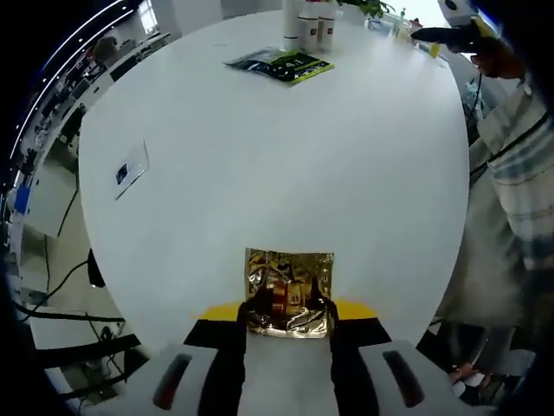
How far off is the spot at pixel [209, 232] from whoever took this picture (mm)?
About 135 mm from the camera.
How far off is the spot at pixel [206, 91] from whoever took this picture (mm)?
About 196 mm from the camera.
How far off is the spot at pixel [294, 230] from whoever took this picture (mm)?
About 135 mm from the camera.
